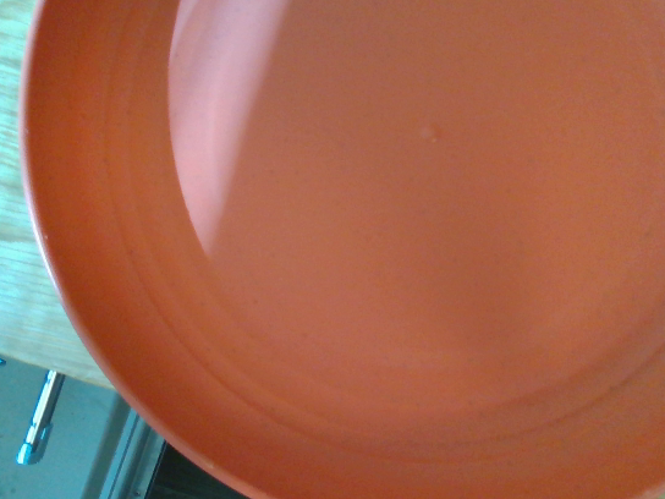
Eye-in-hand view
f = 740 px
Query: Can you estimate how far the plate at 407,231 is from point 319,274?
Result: 0.026m
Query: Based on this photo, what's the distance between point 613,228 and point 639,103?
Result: 0.034m
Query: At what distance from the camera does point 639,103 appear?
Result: 0.197m
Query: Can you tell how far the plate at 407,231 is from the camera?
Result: 0.196m
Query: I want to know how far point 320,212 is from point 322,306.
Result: 0.025m
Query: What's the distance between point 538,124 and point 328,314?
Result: 0.074m
